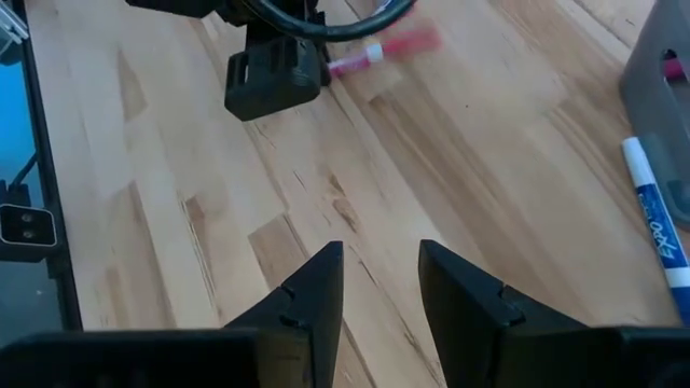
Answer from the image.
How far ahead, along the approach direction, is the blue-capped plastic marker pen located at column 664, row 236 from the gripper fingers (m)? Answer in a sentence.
Ignoring sideways offset, the blue-capped plastic marker pen located at column 664, row 236 is ahead of the fingertips along the tool axis by 0.080 m.
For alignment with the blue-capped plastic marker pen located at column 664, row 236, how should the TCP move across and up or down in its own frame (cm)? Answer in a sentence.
The alignment correction needed for the blue-capped plastic marker pen located at column 664, row 236 in the gripper's own frame is 16.8 cm to the right and 3.6 cm down.
